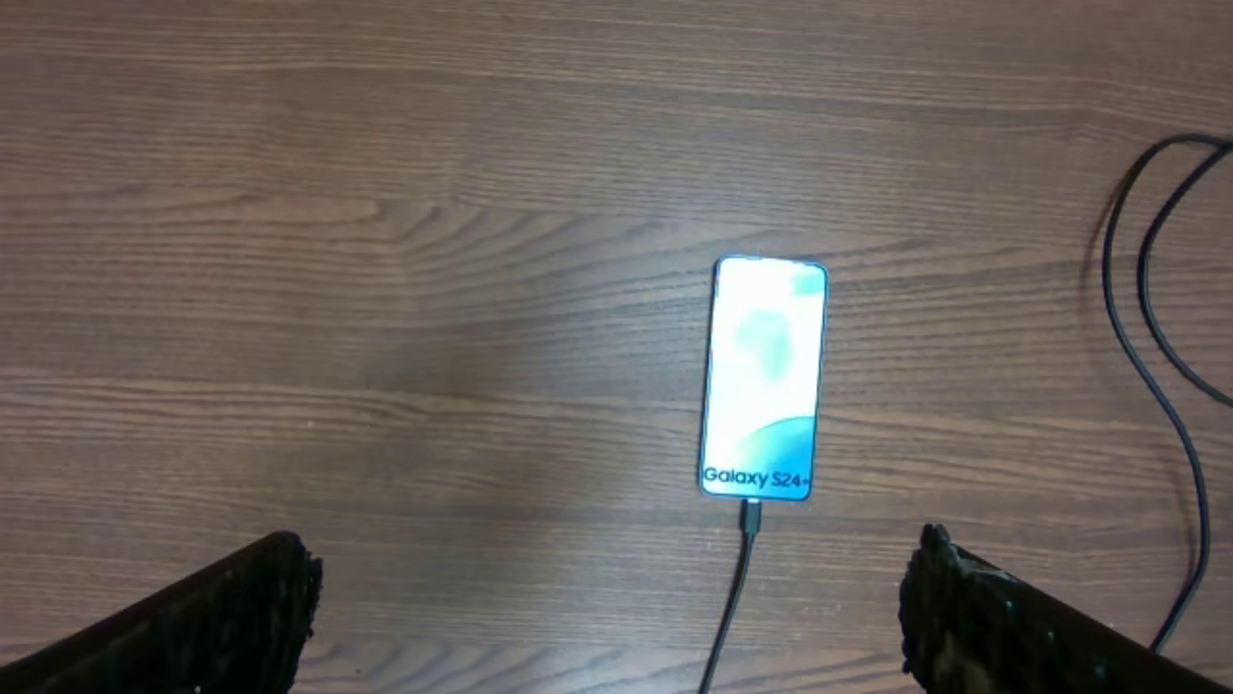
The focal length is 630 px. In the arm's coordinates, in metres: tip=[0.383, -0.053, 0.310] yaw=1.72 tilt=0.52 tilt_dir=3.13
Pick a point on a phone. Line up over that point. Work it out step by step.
Phone: pixel (767, 301)
Spot straight below the gripper: (571, 424)
Offset right in the image ≈ 0.127 m
Offset up in the image ≈ 0.081 m
Image right, in the arm's axes = (cos(yaw), sin(yaw)) = (cos(1.72), sin(1.72)) = (-0.149, 0.989)
Image up, in the arm's axes = (-sin(yaw), cos(yaw)) = (-0.989, -0.149)
Move = offset right * image right + offset up * image up = 0.127 * (-0.149, 0.989) + 0.081 * (-0.989, -0.149) = (-0.099, 0.114) m
Target = tip + move = (0.383, -0.053) + (-0.099, 0.114) = (0.284, 0.061) m
Length of the move = sqrt((-0.099)^2 + 0.114^2) = 0.151 m
Already lined up (within 0.02 m)? 0.151 >= 0.02, so no
